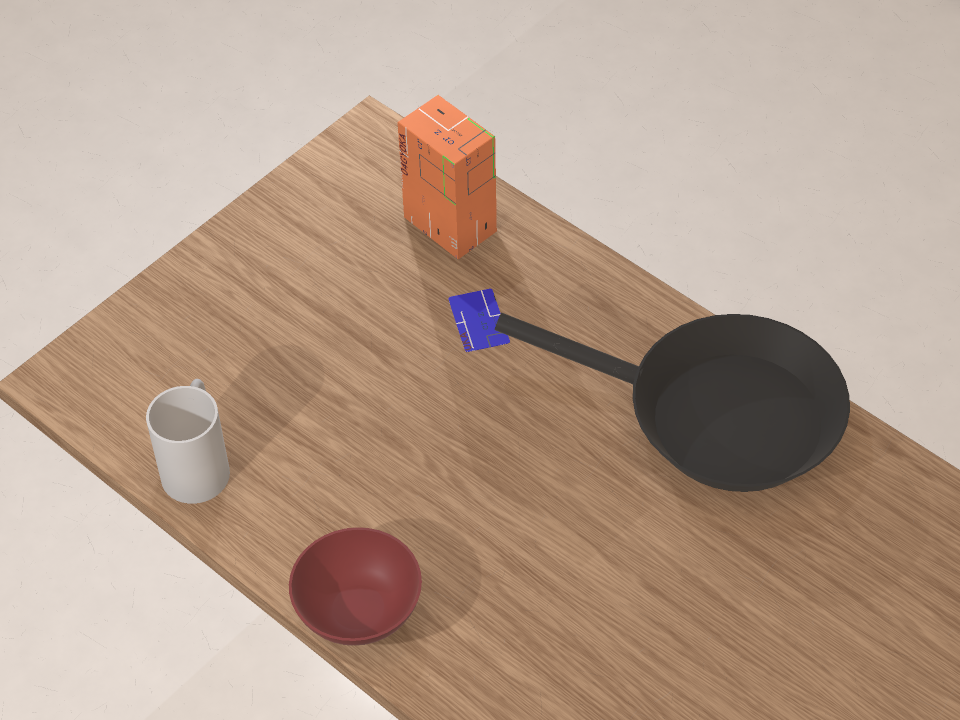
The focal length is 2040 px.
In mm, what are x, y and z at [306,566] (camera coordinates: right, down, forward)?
(-182, 217, 2143)

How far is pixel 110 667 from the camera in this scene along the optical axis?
2987 mm

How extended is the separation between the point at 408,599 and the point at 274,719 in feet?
2.85

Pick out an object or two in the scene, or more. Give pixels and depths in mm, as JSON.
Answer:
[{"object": "box", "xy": [448, 176], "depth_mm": 2349}, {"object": "card", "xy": [477, 320], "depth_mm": 2392}]

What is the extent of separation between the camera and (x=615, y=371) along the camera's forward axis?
2.29 metres

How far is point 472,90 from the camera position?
12.199 feet

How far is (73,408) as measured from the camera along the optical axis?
2323mm

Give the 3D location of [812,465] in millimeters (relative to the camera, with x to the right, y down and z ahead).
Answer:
(359, 114, 2204)

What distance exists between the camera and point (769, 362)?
2.34 m

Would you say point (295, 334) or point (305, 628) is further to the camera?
point (295, 334)

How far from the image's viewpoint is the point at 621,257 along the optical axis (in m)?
2.45

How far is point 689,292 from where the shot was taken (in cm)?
341.1

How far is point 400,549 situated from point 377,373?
0.28m

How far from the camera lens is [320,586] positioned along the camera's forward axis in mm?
2155

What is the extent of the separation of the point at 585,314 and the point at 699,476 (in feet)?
0.96

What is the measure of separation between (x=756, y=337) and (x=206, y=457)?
0.64 meters

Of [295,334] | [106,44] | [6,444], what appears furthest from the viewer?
[106,44]

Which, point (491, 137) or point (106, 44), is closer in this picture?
point (491, 137)
